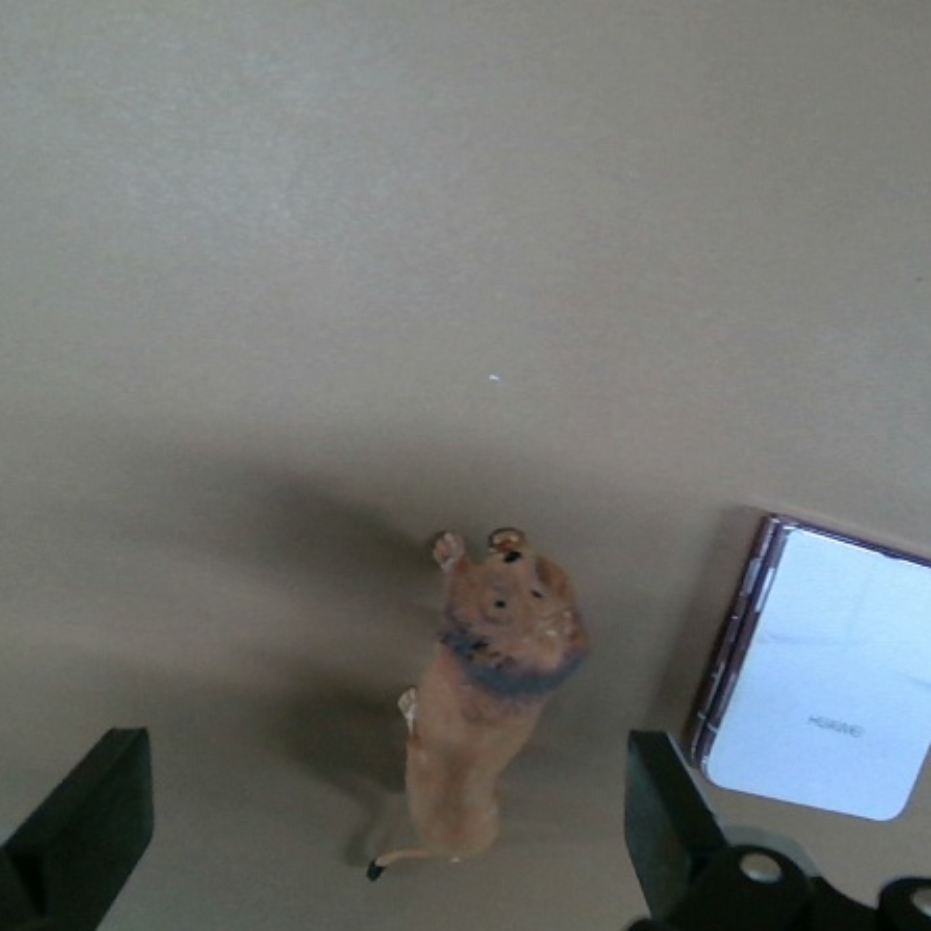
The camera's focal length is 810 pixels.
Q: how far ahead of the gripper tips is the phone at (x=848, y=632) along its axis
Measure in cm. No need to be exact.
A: ~9 cm.
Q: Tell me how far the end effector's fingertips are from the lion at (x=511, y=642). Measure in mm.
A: ~34 mm.
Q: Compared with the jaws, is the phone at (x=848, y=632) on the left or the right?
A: Right.
